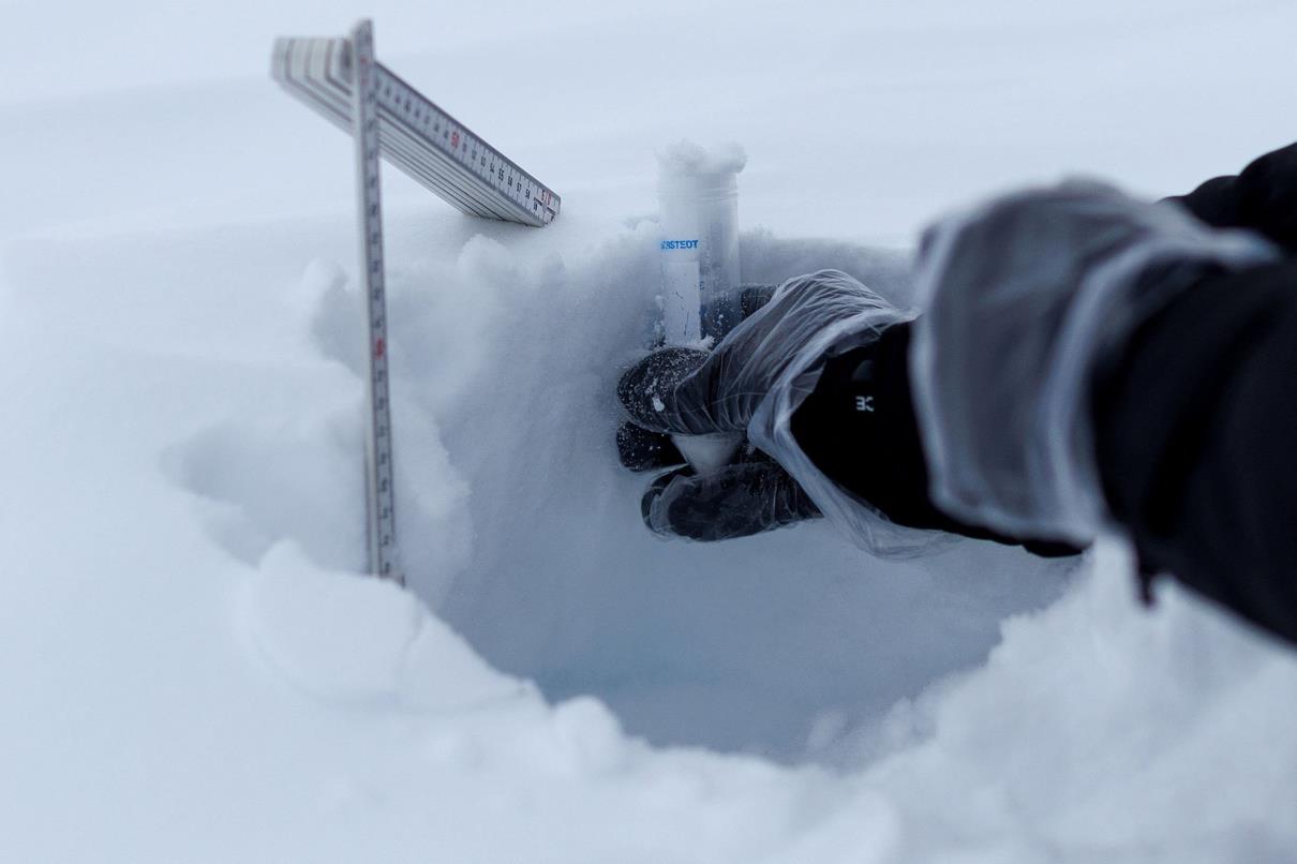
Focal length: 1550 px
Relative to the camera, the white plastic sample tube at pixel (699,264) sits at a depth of 63.6 cm.
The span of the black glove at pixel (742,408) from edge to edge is 9.2 cm.
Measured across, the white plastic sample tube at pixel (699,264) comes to 3.1 cm.
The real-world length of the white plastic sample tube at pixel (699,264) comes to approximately 13.2 cm.
